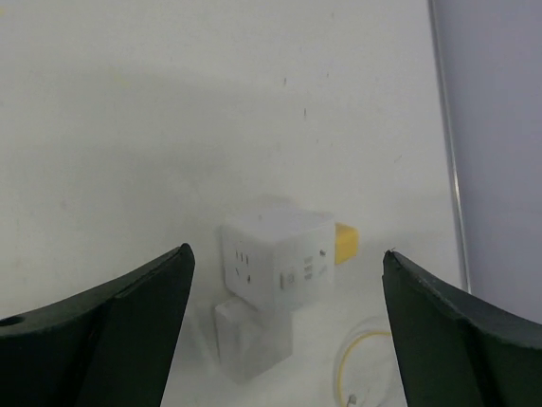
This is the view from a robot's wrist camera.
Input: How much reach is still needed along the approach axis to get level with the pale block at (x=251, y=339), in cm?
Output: 2.0 cm.
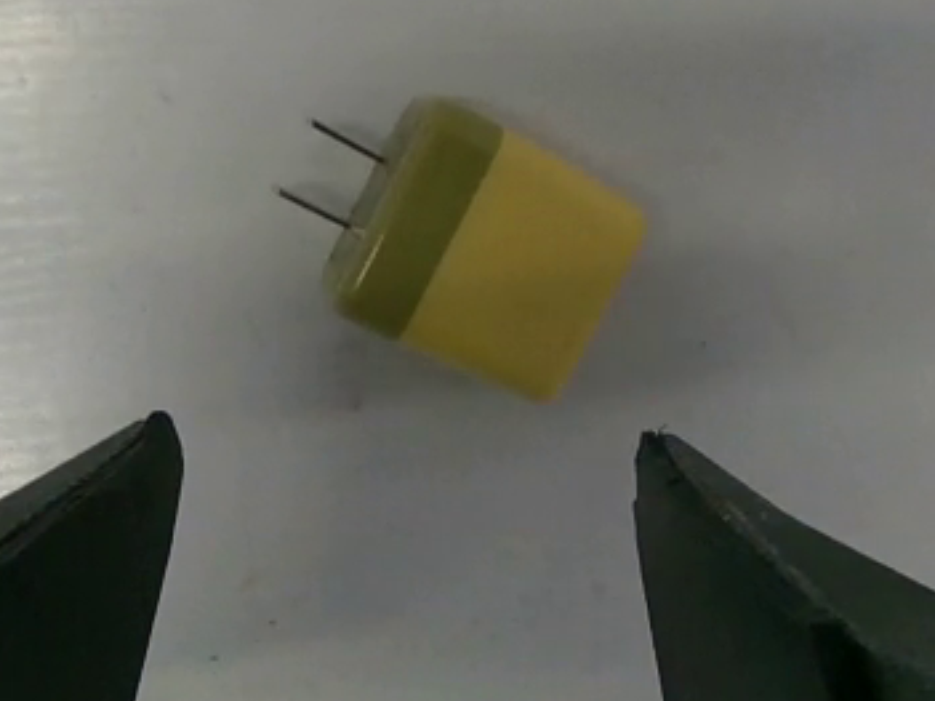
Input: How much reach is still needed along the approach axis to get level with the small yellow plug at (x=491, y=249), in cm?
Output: 4.4 cm.
